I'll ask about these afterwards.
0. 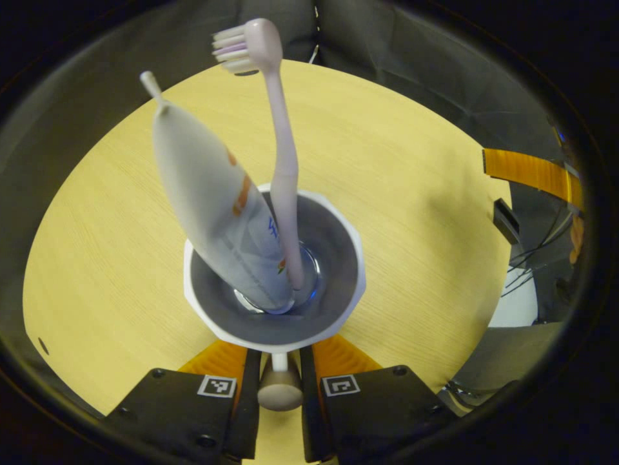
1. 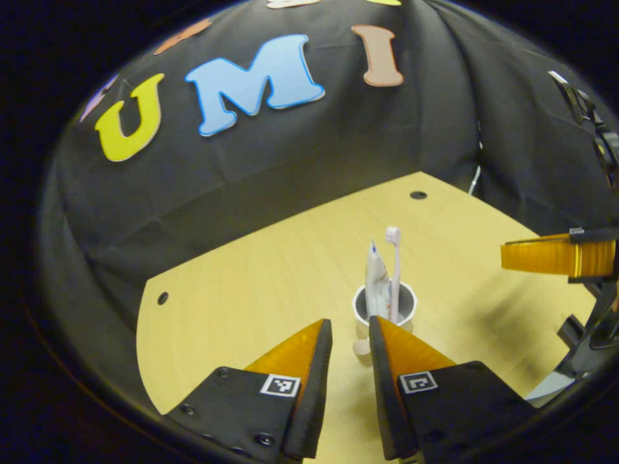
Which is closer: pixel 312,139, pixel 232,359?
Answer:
pixel 232,359
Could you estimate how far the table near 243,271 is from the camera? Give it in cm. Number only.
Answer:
53.5
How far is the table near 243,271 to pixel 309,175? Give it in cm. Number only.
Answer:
37.4
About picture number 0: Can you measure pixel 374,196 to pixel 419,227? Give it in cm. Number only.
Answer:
8.0
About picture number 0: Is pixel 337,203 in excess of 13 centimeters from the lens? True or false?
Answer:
True.
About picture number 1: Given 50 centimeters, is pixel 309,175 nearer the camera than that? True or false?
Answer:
False.
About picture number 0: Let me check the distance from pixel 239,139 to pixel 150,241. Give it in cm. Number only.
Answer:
21.0
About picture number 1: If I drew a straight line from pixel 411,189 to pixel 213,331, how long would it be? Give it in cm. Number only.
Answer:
74.5
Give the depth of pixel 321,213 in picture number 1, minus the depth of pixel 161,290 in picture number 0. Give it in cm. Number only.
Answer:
44.8
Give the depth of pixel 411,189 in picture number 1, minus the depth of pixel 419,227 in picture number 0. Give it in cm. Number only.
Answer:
34.8
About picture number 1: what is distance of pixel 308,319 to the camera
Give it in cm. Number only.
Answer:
35.8
